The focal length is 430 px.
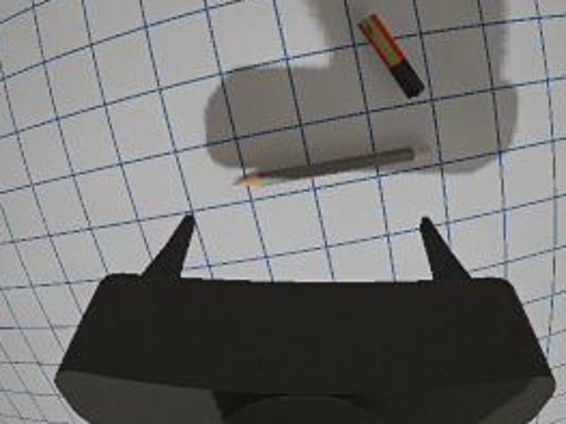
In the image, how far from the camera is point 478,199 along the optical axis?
22.0 cm

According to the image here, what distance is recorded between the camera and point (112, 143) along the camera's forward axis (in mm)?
226

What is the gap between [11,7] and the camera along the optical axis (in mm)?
202

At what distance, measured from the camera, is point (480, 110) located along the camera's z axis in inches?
8.02

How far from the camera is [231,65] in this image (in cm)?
20.7

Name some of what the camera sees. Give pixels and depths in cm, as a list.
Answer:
- battery [392,57]: 18.9 cm
- pencil [338,166]: 21.3 cm

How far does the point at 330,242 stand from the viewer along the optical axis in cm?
23.6

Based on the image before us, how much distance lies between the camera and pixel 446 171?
21.6 centimetres

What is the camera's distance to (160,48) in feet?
0.676

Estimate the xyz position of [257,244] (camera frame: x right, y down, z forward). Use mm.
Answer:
(-14, 18, 240)
